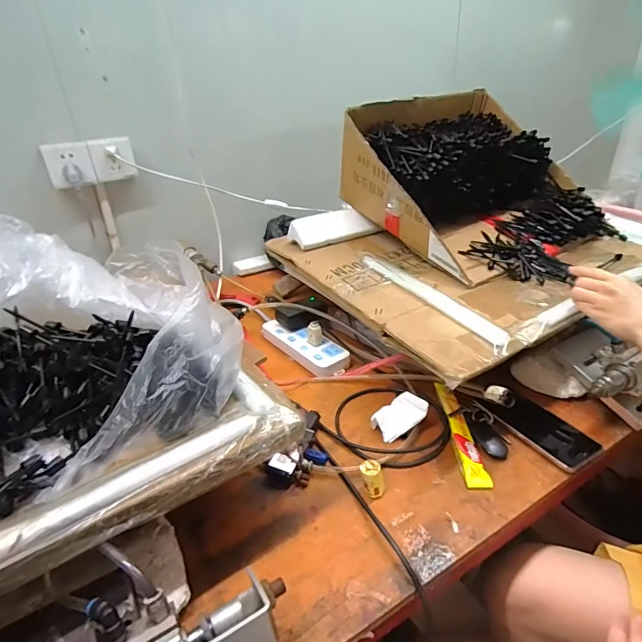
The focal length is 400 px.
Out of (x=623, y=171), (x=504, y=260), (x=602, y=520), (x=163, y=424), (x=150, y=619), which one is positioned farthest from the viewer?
(x=623, y=171)

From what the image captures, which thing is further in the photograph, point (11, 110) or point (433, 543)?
point (11, 110)

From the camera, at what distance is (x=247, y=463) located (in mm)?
408

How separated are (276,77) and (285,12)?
156mm

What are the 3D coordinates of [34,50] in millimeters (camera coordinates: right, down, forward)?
(-556, -524, 785)

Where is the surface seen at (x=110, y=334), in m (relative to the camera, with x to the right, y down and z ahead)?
(-0.244, 0.016, 0.470)

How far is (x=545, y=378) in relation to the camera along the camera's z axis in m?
0.653

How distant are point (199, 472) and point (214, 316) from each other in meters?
0.190

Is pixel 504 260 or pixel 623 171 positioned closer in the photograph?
pixel 504 260

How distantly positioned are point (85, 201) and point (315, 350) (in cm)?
62.7

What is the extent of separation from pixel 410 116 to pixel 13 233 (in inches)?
31.15

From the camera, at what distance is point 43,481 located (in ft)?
1.244

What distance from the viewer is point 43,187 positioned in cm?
93.7

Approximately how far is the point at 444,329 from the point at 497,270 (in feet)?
0.684

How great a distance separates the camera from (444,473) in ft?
1.748

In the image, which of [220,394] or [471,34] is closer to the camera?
[220,394]

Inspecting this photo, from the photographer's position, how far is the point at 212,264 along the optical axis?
1.006 meters

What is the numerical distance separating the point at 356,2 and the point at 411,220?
2.942ft

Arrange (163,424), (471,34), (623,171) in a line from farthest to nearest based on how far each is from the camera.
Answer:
(623,171)
(471,34)
(163,424)

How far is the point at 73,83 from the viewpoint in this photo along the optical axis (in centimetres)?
82.9

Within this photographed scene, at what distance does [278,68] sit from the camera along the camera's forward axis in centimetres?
116.7

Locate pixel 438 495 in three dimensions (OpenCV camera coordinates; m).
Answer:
(0.145, 0.217, 0.502)

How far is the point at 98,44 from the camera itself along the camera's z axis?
844 mm
